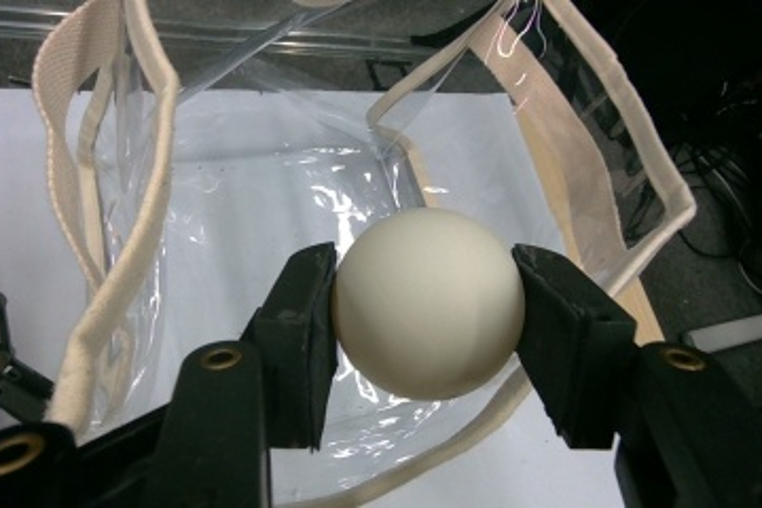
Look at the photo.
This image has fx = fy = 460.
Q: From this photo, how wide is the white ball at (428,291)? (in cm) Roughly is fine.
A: 4 centimeters
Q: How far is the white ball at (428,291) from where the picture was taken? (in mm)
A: 82 millimeters
